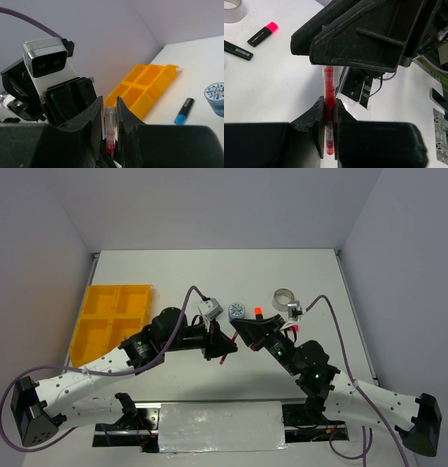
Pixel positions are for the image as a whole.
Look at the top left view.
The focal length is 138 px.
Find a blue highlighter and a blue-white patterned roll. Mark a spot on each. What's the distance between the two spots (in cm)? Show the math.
Blue highlighter: pixel (183, 111), depth ≈ 44.2 cm
Blue-white patterned roll: pixel (217, 94), depth ≈ 34.2 cm
Offset in the image plane ≈ 7.2 cm
Depth offset = 44.2 - 34.2 = 10.0 cm
Straight-line distance = √(offset in the image plane² + depth offset²) = √(7.2² + 10.0²) = 12.3 cm
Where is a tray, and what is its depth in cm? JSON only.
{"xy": [139, 89], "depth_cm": 59.8}
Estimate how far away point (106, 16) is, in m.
0.778
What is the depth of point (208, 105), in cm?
41.3
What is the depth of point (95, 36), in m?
0.766
